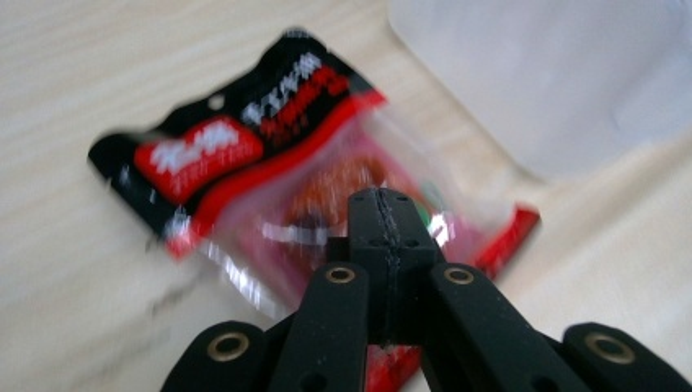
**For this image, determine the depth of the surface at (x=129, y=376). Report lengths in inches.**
4.9

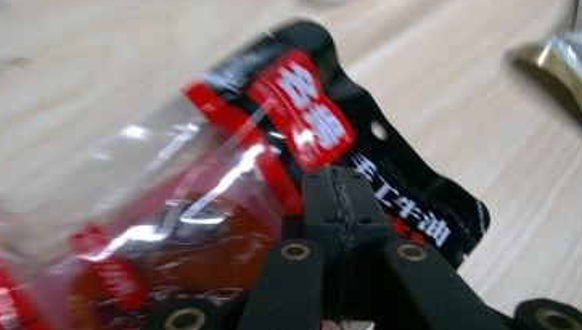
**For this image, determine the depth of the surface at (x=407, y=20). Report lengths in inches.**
7.0

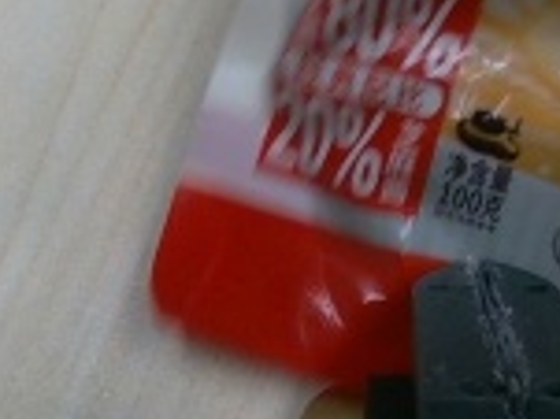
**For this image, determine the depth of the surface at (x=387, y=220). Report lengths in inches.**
3.8

